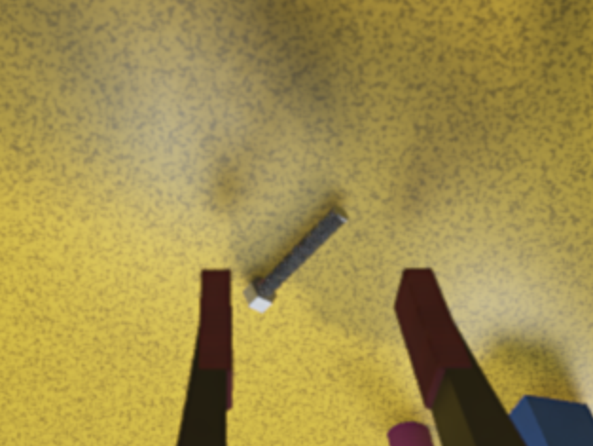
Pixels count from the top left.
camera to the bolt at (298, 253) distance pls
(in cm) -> 17.9
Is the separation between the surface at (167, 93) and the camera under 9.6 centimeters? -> no
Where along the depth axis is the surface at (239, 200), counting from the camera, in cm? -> 17.3
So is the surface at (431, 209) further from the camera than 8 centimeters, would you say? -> yes
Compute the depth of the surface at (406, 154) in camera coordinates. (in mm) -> 166
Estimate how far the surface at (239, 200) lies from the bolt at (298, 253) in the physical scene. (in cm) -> 2.5
